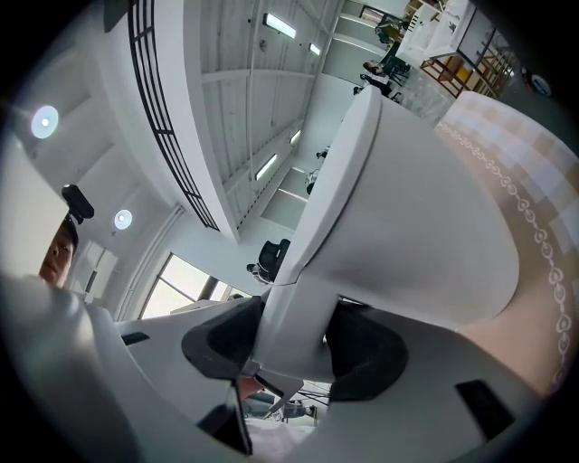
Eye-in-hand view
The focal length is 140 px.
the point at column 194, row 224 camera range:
13 feet
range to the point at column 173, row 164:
7 feet
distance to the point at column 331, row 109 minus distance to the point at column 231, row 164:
4 feet
